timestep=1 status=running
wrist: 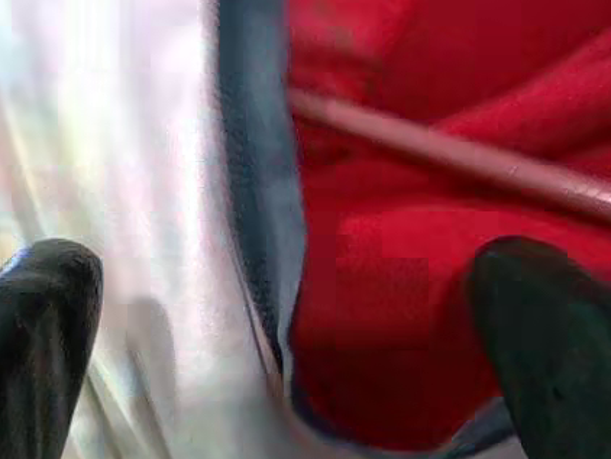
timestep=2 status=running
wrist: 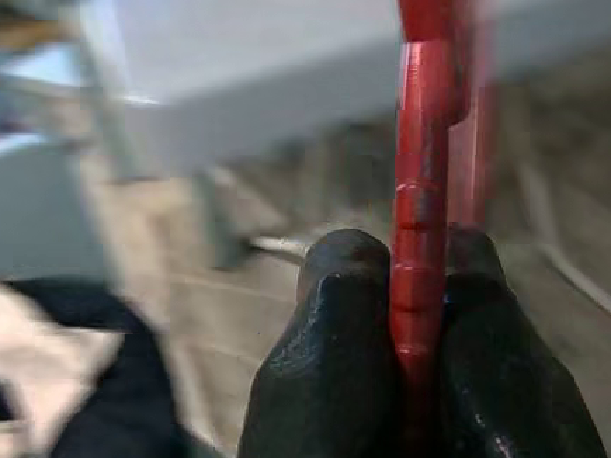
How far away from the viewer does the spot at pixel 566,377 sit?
0.060 m.
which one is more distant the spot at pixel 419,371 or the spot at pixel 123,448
The spot at pixel 123,448.
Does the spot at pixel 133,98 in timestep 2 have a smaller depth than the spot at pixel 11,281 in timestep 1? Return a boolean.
False
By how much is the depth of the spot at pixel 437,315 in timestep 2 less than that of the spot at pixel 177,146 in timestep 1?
0.043 m.
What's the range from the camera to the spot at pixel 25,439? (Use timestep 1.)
0.068 m.
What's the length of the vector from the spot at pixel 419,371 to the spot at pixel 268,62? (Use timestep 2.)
0.240 m.
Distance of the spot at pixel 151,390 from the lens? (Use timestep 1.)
0.122 m.
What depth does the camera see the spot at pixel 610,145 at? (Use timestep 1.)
0.116 m.
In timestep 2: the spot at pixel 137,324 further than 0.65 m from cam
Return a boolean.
False
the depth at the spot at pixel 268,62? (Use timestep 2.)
0.281 m.
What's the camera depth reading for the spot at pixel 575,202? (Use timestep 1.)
0.109 m.
